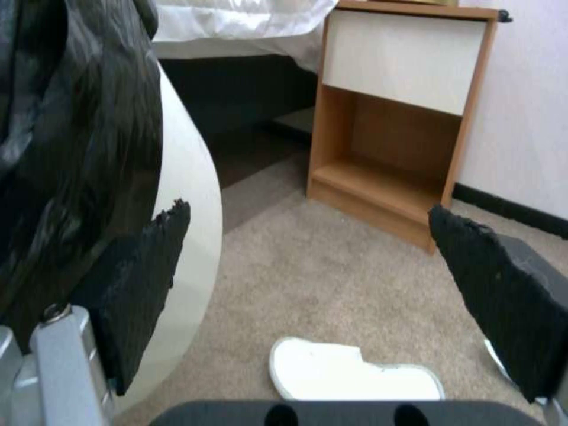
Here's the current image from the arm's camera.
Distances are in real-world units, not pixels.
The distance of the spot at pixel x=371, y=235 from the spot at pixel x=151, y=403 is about 60.5 centimeters.
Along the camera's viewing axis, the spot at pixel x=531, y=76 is 85.6 centimeters out.
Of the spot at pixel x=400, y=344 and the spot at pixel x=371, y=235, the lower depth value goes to the spot at pixel x=400, y=344.
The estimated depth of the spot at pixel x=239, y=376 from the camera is 44.7 centimeters.
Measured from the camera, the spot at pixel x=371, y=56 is 72.4 centimeters away.
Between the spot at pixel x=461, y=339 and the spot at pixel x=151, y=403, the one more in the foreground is the spot at pixel x=151, y=403.
